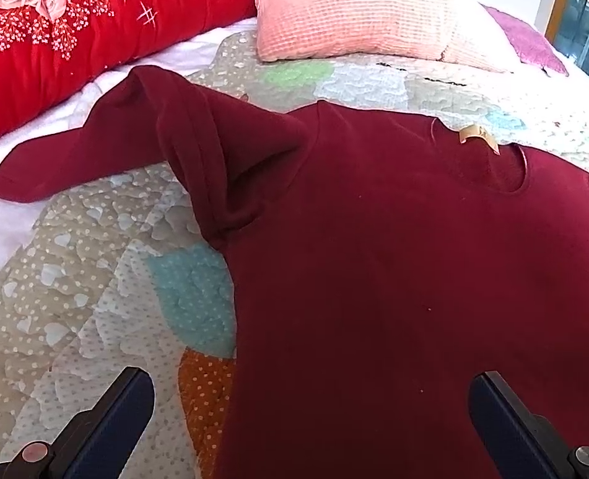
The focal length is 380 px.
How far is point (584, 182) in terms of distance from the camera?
30.7 cm

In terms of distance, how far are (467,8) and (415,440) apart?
0.577 meters

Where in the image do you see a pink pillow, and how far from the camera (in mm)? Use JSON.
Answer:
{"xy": [353, 9], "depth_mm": 422}

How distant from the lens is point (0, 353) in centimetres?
16.9

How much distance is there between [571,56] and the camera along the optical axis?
219.7 centimetres

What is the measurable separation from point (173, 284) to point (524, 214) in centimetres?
26.4

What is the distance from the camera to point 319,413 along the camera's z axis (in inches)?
6.08

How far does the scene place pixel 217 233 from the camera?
0.756ft

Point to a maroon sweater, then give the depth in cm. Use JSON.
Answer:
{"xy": [409, 300], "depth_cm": 20.0}

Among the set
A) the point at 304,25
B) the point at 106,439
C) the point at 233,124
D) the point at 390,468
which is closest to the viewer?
the point at 106,439

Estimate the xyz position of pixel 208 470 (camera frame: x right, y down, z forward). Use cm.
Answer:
(-3.9, 9.9, 14.2)

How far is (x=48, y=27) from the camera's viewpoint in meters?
0.309

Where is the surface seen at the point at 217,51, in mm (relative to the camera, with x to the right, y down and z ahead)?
(-104, -253, 463)

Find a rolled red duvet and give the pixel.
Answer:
[6, 40]

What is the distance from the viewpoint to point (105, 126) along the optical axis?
229mm

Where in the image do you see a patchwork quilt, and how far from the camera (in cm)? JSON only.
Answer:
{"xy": [68, 313], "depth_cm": 19.5}

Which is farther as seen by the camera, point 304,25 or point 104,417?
point 304,25

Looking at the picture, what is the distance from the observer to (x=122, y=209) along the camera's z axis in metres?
0.258

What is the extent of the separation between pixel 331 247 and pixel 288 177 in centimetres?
7.0

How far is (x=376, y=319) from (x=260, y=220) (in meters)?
0.092

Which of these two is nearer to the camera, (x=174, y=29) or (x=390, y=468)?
(x=390, y=468)
